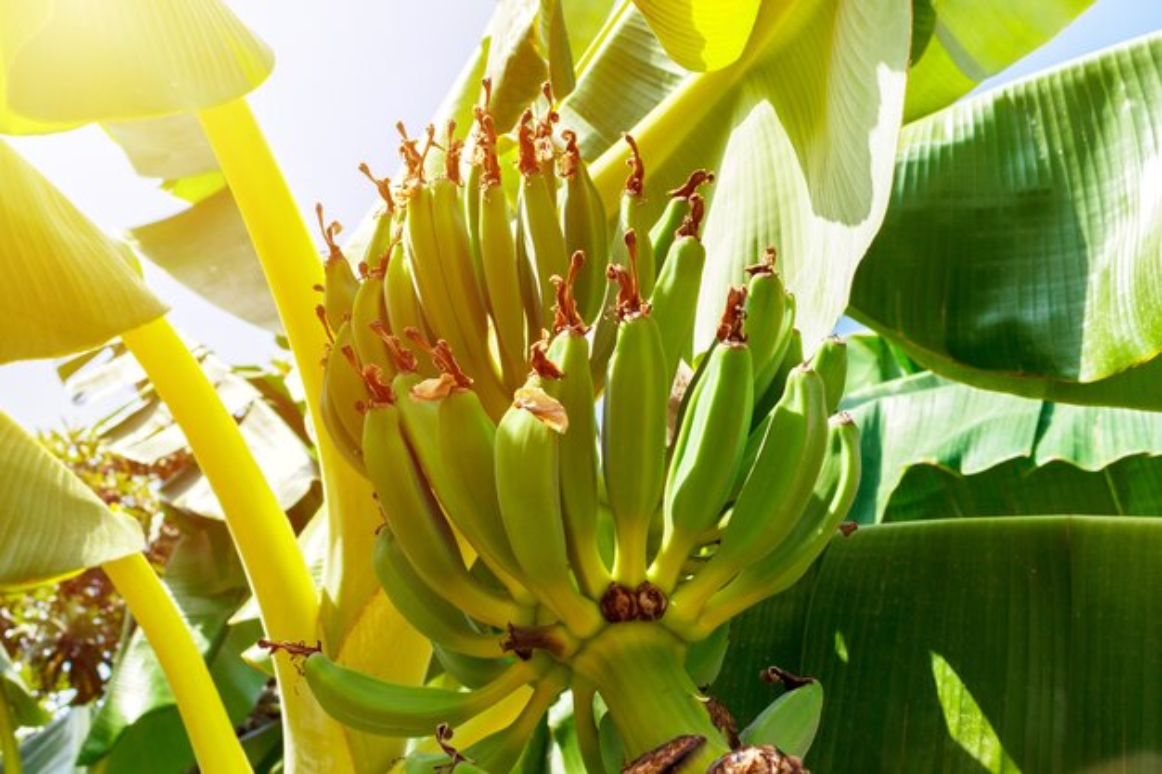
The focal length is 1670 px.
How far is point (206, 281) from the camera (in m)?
1.41
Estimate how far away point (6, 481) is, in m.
1.05
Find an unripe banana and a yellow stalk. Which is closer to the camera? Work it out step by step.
Unripe banana: at (635, 425), depth ≈ 77.4 cm
Yellow stalk: at (305, 340), depth ≈ 99.6 cm
Compare the depths: 77.4 < 99.6
Closer: unripe banana
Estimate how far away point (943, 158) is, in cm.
109.8
